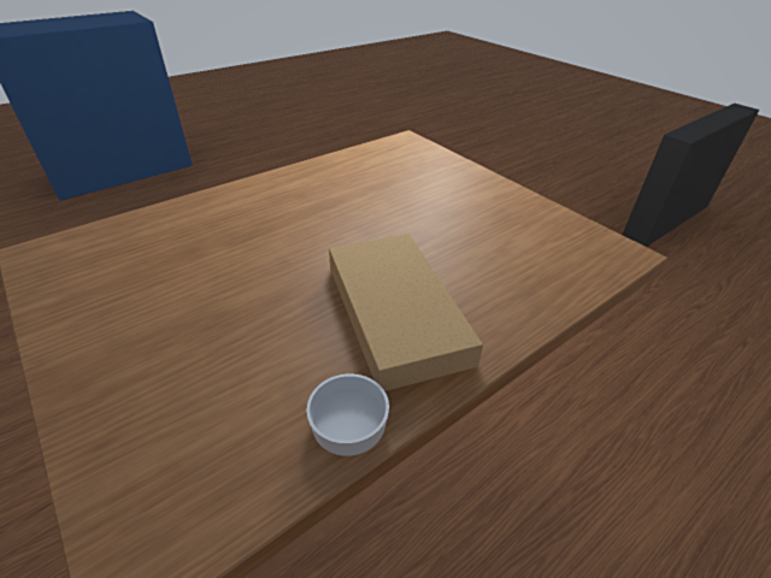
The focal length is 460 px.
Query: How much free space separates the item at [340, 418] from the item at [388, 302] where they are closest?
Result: 7 mm
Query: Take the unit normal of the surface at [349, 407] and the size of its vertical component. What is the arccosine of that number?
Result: 0 degrees
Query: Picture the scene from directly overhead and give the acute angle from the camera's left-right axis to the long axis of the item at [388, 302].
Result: 72 degrees
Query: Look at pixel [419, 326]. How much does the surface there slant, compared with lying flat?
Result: 0 degrees
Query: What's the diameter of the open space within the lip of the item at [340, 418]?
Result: 75 mm
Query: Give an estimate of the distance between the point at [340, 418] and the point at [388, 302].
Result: 151 mm
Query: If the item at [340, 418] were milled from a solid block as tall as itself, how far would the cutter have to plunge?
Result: 21 mm
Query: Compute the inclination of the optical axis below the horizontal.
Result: 40 degrees
